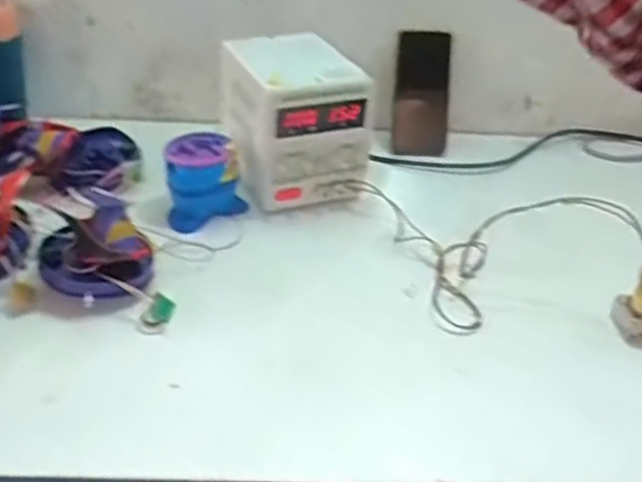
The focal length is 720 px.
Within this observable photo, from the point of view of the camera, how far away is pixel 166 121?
3.164ft

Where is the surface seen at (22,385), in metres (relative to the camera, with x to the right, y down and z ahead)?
(-0.246, 0.119, 0.582)

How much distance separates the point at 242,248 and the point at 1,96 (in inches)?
16.16

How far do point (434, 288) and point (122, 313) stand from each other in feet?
0.993

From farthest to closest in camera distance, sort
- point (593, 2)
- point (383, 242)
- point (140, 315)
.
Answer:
point (383, 242) > point (140, 315) > point (593, 2)

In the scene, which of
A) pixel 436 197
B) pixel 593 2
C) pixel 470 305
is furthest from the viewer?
pixel 436 197

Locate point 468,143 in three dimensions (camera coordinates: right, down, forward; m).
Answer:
(0.200, -0.134, 0.983)

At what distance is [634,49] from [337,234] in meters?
0.557

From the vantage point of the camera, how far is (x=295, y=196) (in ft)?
2.649

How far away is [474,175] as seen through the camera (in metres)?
0.910

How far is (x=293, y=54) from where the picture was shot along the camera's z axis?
2.768 ft

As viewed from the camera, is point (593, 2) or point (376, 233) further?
point (376, 233)

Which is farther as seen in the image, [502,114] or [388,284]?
[502,114]

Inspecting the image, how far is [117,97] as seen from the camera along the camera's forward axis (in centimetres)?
96.7

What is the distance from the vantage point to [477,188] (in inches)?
35.90

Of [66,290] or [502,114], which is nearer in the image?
[66,290]

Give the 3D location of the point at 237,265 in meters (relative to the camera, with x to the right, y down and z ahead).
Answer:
(-0.083, 0.024, 0.715)

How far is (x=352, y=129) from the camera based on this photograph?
2.594ft

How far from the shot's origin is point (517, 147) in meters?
0.997

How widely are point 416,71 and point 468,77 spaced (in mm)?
76

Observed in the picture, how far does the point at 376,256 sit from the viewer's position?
760 mm

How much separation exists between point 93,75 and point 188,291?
0.421 meters

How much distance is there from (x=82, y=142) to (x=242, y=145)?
0.643 feet
